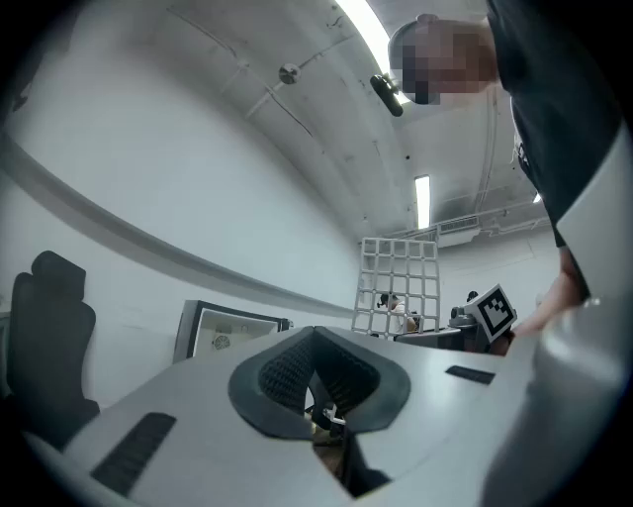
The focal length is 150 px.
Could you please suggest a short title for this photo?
Gripper's view of a white-walled room
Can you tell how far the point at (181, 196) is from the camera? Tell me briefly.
That's 75 centimetres.
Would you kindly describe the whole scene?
This is a wide-angle view over a pale gripper with dark, textured fingers, inside a white-walled room with lights on the ceiling. A person in dark clothing leans in on the right near a black-and-white square marker, and a dark chair stands on the left. A white grid-like rack and an open box-shaped object are in the background.
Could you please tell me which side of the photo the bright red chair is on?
The chair is on the left, but it is black or dark grey rather than bright red.
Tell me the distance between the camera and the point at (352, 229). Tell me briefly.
It's about 311 centimetres away.
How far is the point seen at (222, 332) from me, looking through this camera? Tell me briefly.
About 64 centimetres from the camera.
